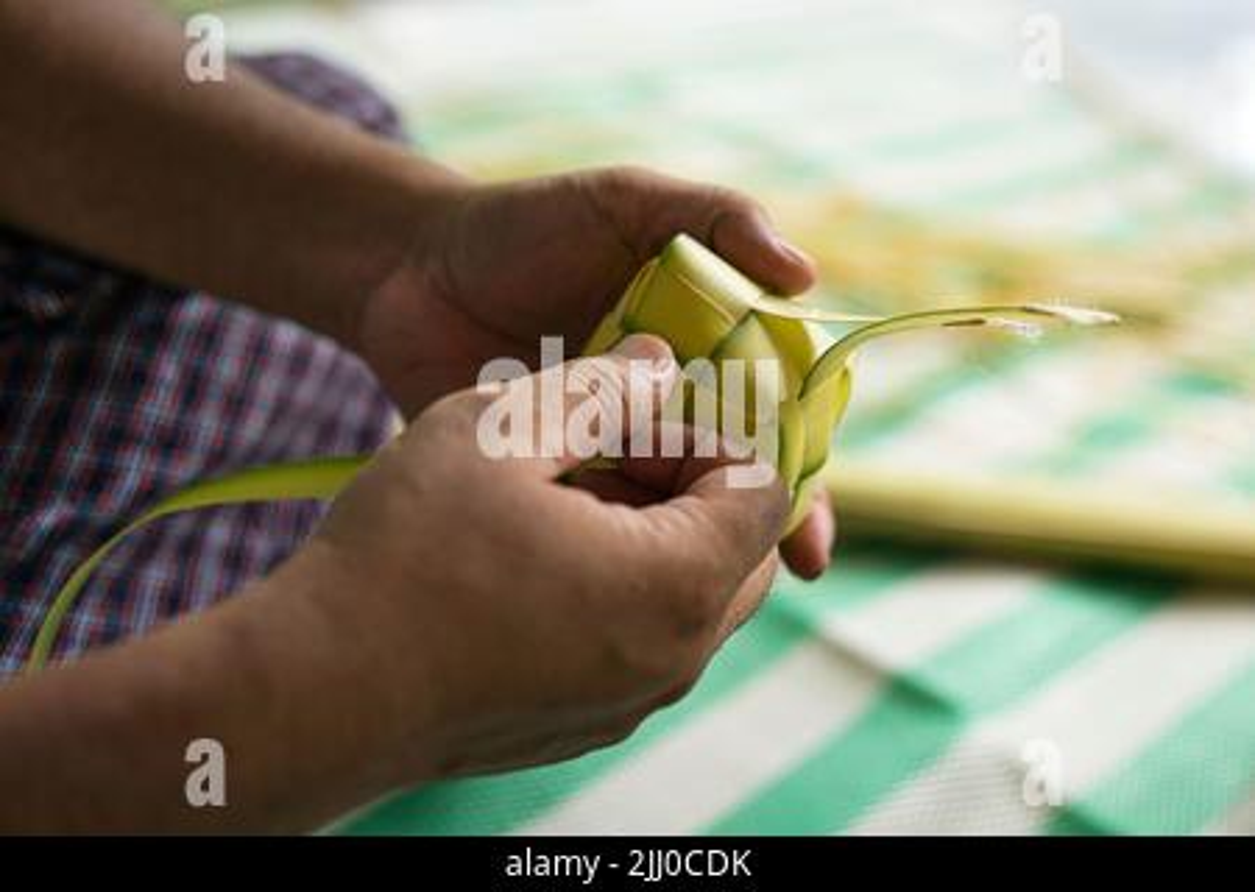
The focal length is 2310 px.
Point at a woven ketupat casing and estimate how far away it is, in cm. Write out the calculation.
Location: (746, 335)
Endpoints: (645, 266), (829, 441)
Size in the image = sqrt((829 - 645)^2 + (441 - 266)^2) = 254 px
True size ≈ 7.0 cm
Depth = focal length * true size / size in the image = 2310 * 7.0 / 254 = 63.7 cm
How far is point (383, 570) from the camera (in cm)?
55.0
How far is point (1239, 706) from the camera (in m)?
0.779
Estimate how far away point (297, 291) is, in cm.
77.2
